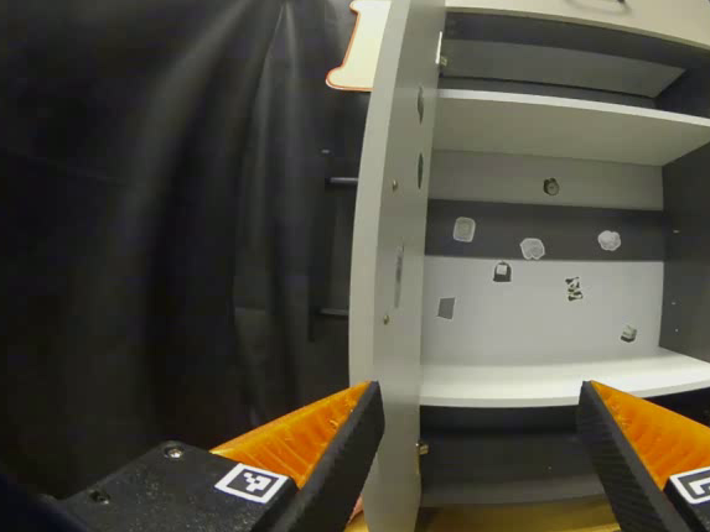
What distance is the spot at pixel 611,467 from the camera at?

3.5 inches

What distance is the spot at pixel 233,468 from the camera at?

3.5 inches

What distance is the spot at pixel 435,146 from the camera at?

26.5 inches

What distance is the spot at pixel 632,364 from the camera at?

20.9 inches

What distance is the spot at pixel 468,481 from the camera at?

20.2 inches

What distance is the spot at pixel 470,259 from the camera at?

27.4 inches

